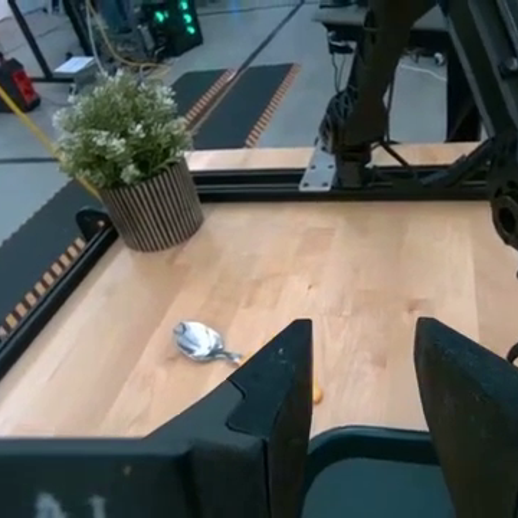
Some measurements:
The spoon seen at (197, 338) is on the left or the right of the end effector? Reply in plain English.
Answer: To grasp the spoon seen at (197, 338), the jaws have to slide left.
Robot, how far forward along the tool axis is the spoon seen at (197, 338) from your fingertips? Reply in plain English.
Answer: To be level with the spoon seen at (197, 338), the gripper must still advance 14 inches.
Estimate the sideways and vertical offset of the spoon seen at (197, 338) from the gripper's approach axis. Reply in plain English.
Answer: Aligning the claw with the spoon seen at (197, 338) in the end effector's frame takes 6 inches left and 8 inches down.
